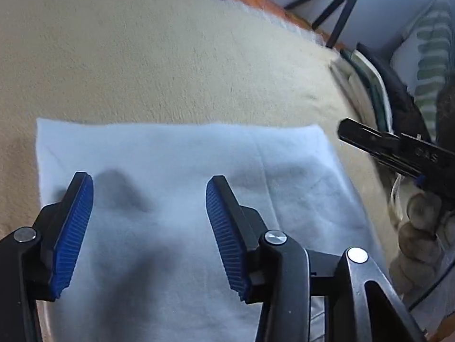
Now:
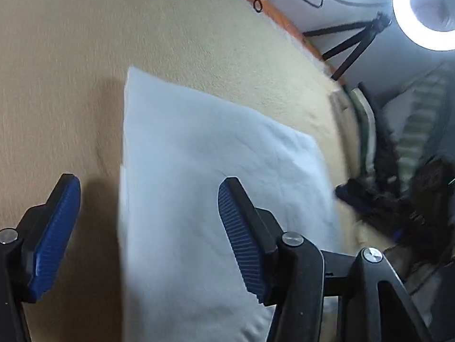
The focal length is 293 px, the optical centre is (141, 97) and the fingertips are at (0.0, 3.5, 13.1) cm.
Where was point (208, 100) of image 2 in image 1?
[156, 128]
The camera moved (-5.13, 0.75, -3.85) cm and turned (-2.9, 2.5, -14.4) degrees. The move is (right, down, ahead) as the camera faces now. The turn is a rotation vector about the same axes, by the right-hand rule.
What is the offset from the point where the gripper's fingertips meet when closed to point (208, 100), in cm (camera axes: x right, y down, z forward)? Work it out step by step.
In image 1: (156, 128)
Lens distortion: small
Corrected for the turn = (156, 128) rotated by (2.9, -2.5, 14.4) degrees = (137, 114)
Shift in x = 137 - 208 = -71 px
Pixels from centre = 137 - 141 = -4 px
Depth = (focal length · move right - pixels from centre · move ahead) / shift = (293 · (-5.13) - (-4) · (-3.85)) / (-71) = (-1503.09 - 15.4) / (-71) = -1518.49 / (-71) = 21.4 cm
Right of the camera = (x - centre x) · depth / focal length = (208 - 141) · 21.4 / 293 = 4.9 cm
Down from the camera = (y - centre y) · depth / focal length = (100 - 97) · 21.4 / 293 = 0.2 cm
From the fingertips = (right, down, depth) - fingertips = (4.9, 0.2, 21.4) - (0.0, 3.5, 13.1) = (4.9, -3.3, 8.3) cm
Between the fingers? no
